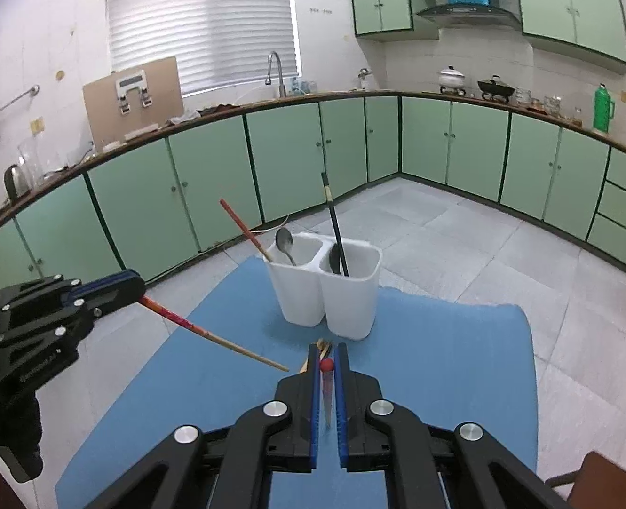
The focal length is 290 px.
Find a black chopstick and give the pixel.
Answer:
(336, 226)

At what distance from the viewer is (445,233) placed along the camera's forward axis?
159.8 cm

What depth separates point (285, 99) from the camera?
5.026 feet

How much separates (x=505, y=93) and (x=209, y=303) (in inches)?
91.20

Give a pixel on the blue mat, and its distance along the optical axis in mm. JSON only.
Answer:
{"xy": [444, 362], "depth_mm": 344}

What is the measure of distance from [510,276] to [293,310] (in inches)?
51.00

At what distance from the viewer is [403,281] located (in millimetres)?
1282

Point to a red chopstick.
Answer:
(244, 231)

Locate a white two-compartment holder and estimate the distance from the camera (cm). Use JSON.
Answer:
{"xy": [326, 297], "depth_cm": 37.0}

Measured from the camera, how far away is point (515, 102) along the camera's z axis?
1544mm

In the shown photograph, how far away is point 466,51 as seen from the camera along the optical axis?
180.6 centimetres

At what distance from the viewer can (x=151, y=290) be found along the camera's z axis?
1.420 metres

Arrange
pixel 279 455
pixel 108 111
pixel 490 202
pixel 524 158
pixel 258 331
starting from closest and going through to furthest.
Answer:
pixel 279 455 < pixel 258 331 < pixel 108 111 < pixel 524 158 < pixel 490 202

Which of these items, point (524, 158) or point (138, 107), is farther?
point (524, 158)

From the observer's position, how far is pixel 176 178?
4.356 feet

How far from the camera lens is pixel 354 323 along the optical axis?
382 mm

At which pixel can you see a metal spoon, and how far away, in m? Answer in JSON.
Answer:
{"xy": [285, 242], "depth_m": 0.408}

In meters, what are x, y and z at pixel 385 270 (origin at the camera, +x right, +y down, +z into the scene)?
(0.349, 0.076, 1.355)

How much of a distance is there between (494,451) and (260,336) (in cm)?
40.6

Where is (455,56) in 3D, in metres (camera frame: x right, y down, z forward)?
(1.241, -1.822, 1.909)

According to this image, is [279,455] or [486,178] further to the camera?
[486,178]

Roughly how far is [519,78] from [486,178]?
3.284 ft

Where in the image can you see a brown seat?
(601, 489)
